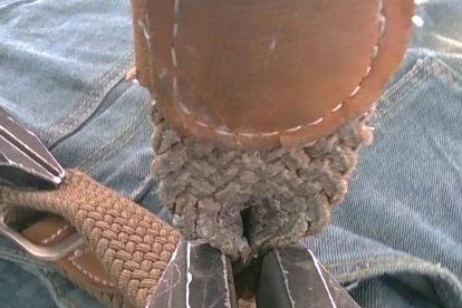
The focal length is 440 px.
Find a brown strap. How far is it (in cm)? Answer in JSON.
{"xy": [272, 38], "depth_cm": 5.7}
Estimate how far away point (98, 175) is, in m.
0.21
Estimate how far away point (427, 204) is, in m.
0.20
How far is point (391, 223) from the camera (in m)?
0.20
